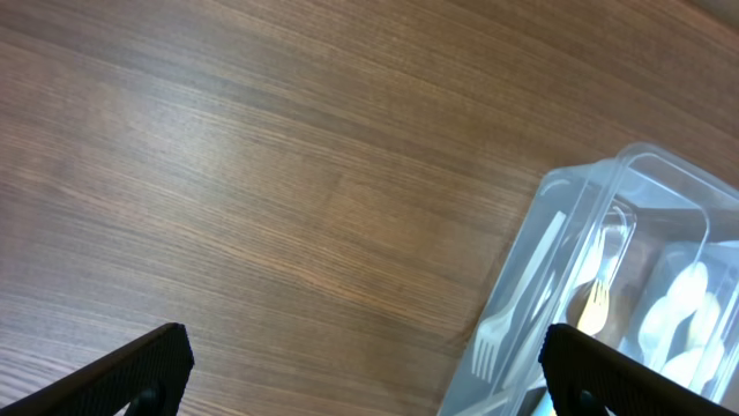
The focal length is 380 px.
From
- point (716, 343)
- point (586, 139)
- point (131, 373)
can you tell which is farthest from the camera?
point (716, 343)

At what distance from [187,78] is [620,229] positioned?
1.346 feet

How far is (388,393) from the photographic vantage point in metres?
0.337

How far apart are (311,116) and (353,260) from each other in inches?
5.01

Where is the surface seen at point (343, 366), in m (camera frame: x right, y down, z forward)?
(-0.024, 0.139, 0.329)

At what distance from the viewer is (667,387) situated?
0.204ft

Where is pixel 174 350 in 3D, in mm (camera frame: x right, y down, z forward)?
(-47, 34, 88)

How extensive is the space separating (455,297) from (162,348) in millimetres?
290

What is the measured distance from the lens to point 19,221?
0.931ft

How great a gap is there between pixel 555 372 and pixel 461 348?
27.3cm

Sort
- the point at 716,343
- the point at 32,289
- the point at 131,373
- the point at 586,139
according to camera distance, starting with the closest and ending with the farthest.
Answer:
1. the point at 131,373
2. the point at 32,289
3. the point at 586,139
4. the point at 716,343

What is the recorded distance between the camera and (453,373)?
34.5 centimetres

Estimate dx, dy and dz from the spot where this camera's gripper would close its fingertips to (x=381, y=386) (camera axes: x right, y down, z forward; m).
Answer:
(0.011, 0.126, 0.240)

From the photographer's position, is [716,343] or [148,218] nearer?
[148,218]

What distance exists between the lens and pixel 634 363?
0.232 feet

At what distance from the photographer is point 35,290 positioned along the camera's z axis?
11.35 inches

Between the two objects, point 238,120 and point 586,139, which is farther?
point 586,139

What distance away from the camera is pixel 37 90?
281 millimetres

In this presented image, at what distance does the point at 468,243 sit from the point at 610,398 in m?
0.273

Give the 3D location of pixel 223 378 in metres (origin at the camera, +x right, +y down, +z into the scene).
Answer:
(-0.124, 0.143, 0.314)

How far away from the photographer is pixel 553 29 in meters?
0.339

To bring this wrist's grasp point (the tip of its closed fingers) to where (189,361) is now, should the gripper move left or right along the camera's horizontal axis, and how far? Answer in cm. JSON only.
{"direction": "left", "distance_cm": 4.5}

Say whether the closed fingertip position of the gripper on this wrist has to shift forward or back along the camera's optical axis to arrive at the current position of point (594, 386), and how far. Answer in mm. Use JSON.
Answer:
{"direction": "back", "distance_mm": 20}

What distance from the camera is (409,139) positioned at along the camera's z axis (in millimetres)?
326

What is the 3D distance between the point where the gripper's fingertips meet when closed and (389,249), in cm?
23.4

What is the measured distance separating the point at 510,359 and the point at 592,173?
0.192 metres

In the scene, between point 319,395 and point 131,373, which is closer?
point 131,373
